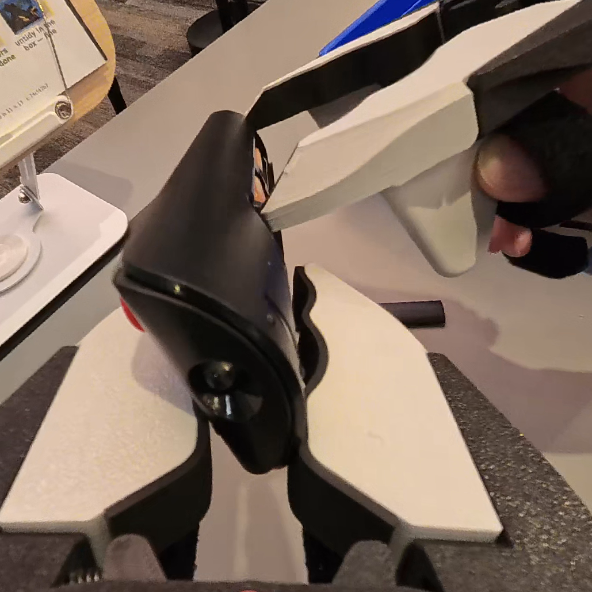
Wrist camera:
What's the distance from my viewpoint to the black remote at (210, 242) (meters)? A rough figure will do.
0.07
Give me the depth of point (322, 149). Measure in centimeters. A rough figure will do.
12
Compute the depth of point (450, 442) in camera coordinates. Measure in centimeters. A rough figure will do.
8
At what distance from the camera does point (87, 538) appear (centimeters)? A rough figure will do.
6
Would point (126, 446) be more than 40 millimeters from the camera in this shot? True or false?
true
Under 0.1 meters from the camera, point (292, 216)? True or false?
false
